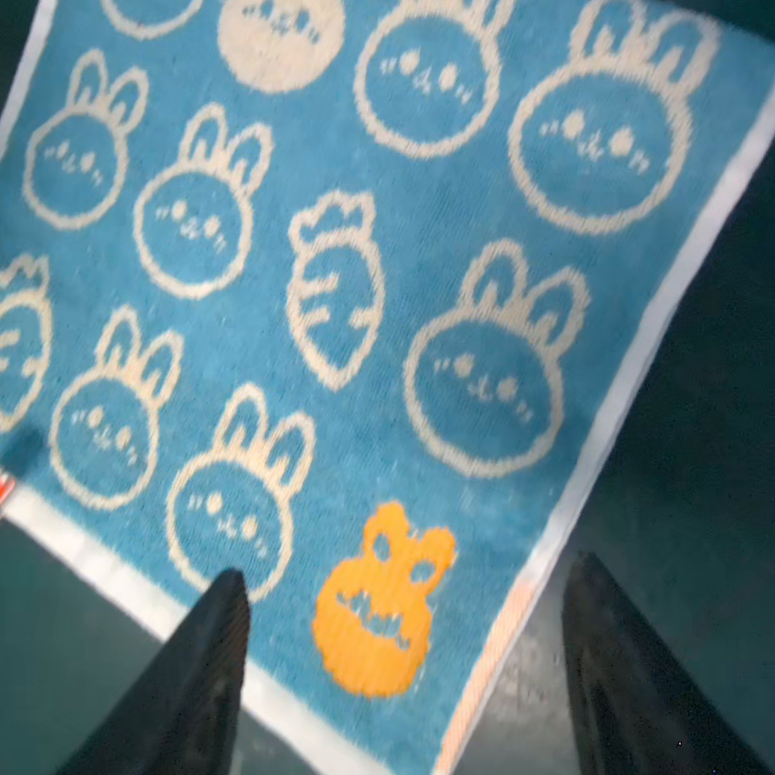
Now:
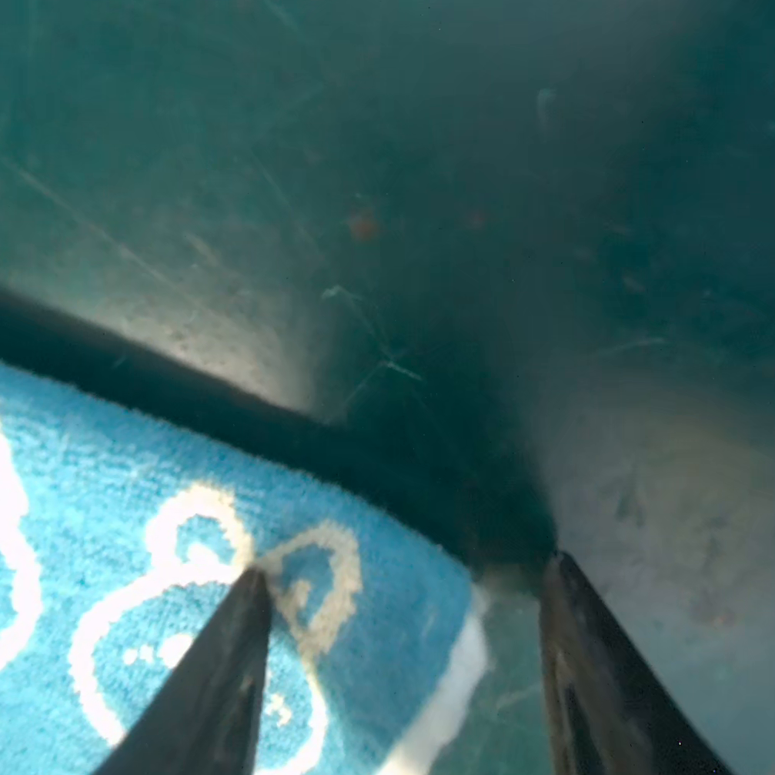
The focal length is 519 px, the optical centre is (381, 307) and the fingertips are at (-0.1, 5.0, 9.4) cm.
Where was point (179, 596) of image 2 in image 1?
[579, 81]
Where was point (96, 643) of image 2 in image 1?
[525, 121]
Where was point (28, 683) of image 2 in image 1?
[480, 152]
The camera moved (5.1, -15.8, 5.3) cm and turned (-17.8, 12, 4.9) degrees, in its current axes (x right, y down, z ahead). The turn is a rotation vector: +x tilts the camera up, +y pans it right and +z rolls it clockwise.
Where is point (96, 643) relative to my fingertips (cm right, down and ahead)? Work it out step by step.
Same point in image 1: (525, 121)
Lens distortion: small
Corrected for the turn = (525, 121) rotated by (17.8, -12, -4.9) degrees = (402, -90)
Parallax in y = -90 - 643 = -733 px
Pixels from centre = -90 - 307 = -397 px
Depth = (focal length * move down - pixels from centre * move ahead) / parallax = (519 * (-15.8) - (-397) * 5.3) / (-733) = (-8200.2 - (-2104.1)) / (-733) = -6096.1 / (-733) = 8.3 cm
Right of the camera: about -4.6 cm
Down from the camera: about 5.1 cm
From the fingertips = (right, down, depth) - fingertips = (-4.6, 5.1, 8.3) - (-0.1, 5.0, 9.4) = (-4.5, 0.1, -1.1) cm
Would closing now pinch that exact spot? maybe
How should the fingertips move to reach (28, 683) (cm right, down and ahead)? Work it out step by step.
Same point in image 1: (480, 152)
Lens distortion: small
Corrected for the turn = (480, 152) rotated by (17.8, -12, -4.9) degrees = (353, -49)
Parallax in y = -49 - 683 = -732 px
Pixels from centre = -49 - 307 = -356 px
Depth = (focal length * move down - pixels from centre * move ahead) / parallax = (519 * (-15.8) - (-356) * 5.3) / (-732) = (-8200.2 - (-1886.8)) / (-732) = -6313.4 / (-732) = 8.6 cm
Right of the camera: about -5.9 cm
Down from the camera: about 5.9 cm
From the fingertips = (right, down, depth) - fingertips = (-5.9, 5.9, 8.6) - (-0.1, 5.0, 9.4) = (-5.8, 0.9, -0.8) cm
Would closing now pinch that exact spot? no
